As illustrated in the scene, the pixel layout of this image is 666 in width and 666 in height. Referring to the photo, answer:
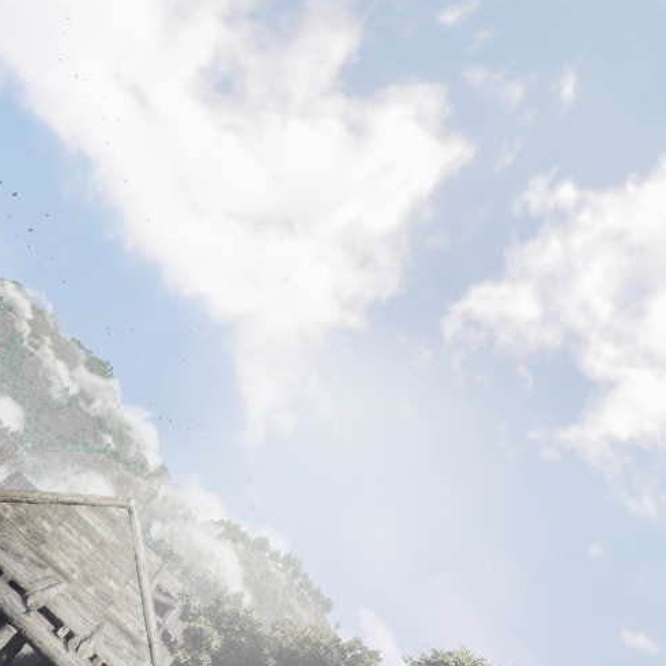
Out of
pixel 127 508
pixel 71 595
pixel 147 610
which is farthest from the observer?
pixel 127 508

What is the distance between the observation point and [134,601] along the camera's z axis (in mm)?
13684

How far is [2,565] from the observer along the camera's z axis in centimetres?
1105

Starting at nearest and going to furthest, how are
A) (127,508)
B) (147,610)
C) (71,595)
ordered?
(71,595) → (147,610) → (127,508)

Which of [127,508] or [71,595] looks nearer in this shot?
[71,595]

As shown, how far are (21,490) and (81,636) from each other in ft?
18.0

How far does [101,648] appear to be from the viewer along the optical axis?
37.3ft

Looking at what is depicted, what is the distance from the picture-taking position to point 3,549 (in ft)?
39.1

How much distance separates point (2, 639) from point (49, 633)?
1.04m

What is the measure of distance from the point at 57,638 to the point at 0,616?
154 cm

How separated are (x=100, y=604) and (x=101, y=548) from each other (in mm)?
1657

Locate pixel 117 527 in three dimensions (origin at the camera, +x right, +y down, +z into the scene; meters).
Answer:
(-7.61, 6.86, 14.60)

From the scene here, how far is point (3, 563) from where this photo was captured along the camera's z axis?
11.2 meters

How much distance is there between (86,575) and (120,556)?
3.58ft

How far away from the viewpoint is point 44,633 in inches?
419

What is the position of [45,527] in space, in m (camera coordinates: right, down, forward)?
(-9.65, 6.54, 13.77)

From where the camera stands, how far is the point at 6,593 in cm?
1066

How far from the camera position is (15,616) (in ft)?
34.2

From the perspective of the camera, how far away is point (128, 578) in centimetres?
1396

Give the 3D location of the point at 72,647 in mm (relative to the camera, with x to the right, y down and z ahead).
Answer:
(-6841, 8240, 10735)

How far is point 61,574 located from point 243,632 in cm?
1486
